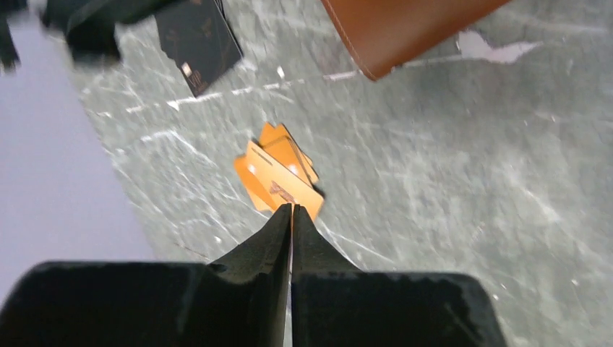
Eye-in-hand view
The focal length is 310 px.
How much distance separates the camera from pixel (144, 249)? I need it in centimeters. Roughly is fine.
61 centimeters
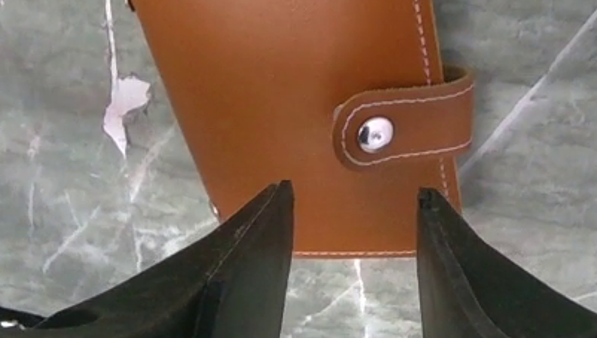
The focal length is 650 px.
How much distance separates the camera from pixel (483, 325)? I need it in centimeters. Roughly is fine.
7 centimeters
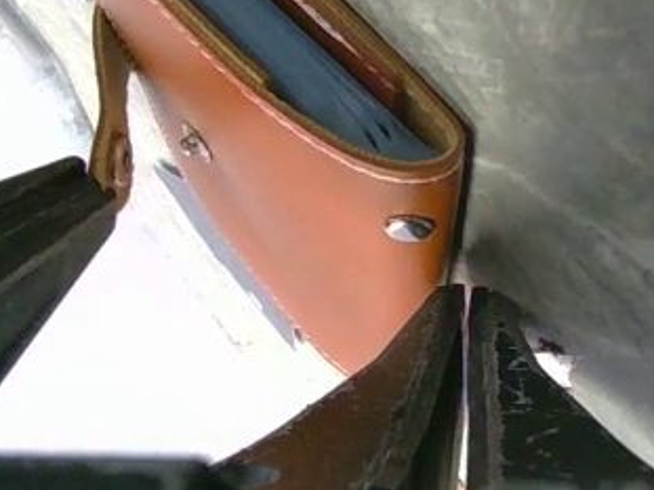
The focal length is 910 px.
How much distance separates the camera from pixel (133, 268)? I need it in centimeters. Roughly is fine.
72 centimeters
